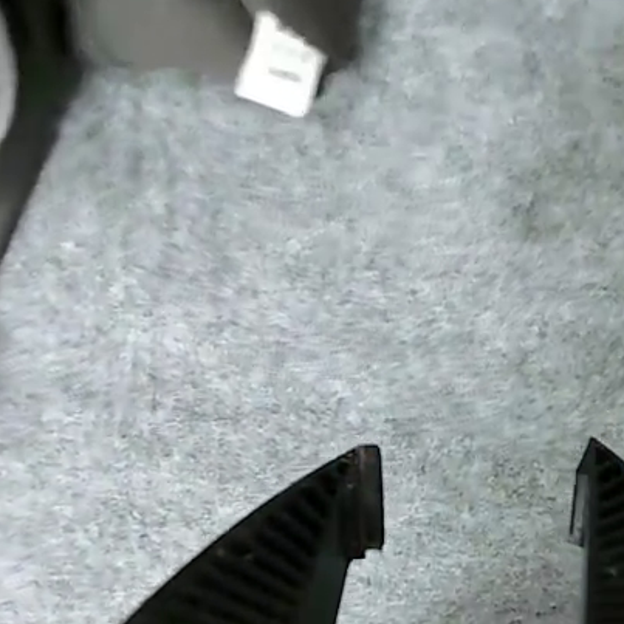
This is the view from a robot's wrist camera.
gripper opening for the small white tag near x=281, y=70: 1.4 cm
